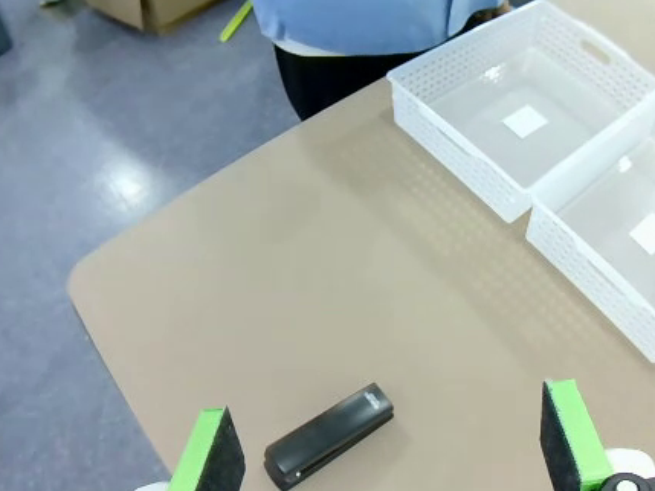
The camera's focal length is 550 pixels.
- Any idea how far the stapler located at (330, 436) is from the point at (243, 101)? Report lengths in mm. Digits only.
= 1712
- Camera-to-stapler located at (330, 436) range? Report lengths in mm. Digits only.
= 431
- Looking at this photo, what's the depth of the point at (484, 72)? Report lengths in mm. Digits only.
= 691
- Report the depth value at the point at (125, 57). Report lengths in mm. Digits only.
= 2174
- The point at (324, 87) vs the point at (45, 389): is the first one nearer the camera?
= yep
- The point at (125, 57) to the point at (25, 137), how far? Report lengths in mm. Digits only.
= 549
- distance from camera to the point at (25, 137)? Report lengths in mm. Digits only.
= 1976
